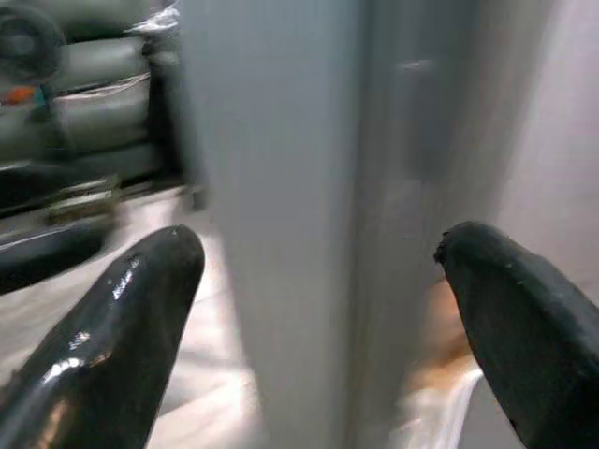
> How far away from the viewer does the surface at x=510, y=246 sit? (Unit: cm) Answer in JSON.
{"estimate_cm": 8.0}
> Say whether the surface at x=496, y=281 is located less than 10 cm from the camera that shot this. Answer in JSON.
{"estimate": true}
> How far from the camera would you say the surface at x=553, y=274 is? (Unit: cm) Answer in JSON.
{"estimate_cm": 7.1}
> camera to the surface at x=541, y=370 distance pls
(Unit: cm) Answer in JSON.
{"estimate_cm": 6.6}
> What depth would a depth sensor at the camera report for the surface at x=501, y=381? (Unit: cm) Answer in JSON.
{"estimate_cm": 7.8}
> Camera distance of the surface at x=501, y=386? (Unit: cm) Answer in JSON.
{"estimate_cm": 7.9}
